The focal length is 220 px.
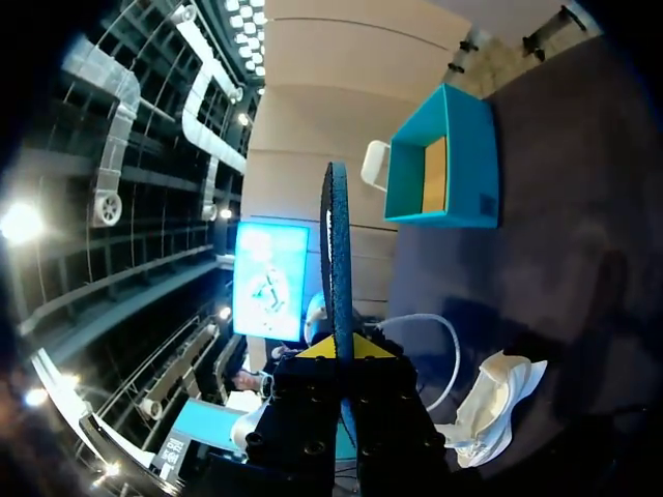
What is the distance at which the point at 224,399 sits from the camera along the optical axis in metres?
4.857

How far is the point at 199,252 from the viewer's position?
521.6cm

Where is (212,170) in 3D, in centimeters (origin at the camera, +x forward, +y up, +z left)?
(453.6, 216.6, 342.2)

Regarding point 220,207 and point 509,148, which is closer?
point 509,148

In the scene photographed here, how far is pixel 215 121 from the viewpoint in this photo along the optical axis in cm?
426.0

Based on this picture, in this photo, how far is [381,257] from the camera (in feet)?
7.224

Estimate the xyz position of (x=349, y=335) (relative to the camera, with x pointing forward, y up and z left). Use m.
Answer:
(0.089, -0.035, -0.001)

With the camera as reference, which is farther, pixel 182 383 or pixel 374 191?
pixel 182 383

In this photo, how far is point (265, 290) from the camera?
5.938ft

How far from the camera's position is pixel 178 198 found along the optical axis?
4148mm

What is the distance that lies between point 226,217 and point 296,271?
5005mm

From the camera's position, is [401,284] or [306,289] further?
[306,289]

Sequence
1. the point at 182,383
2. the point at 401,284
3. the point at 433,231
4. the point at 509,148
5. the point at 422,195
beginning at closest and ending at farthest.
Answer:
the point at 509,148 → the point at 433,231 → the point at 422,195 → the point at 401,284 → the point at 182,383

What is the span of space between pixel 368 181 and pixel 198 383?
6829 mm

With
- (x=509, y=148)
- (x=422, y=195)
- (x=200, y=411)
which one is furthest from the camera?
(x=200, y=411)

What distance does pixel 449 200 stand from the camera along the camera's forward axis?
1.131ft

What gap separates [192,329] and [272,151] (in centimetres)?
555.1

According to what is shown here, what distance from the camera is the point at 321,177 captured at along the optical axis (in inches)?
76.16

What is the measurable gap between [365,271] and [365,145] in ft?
4.156

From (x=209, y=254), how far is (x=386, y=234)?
18.402ft

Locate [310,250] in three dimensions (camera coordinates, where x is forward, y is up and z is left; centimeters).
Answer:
(194.6, 4.2, 32.5)

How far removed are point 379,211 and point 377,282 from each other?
28.65 inches

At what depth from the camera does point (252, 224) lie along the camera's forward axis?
5.794 ft
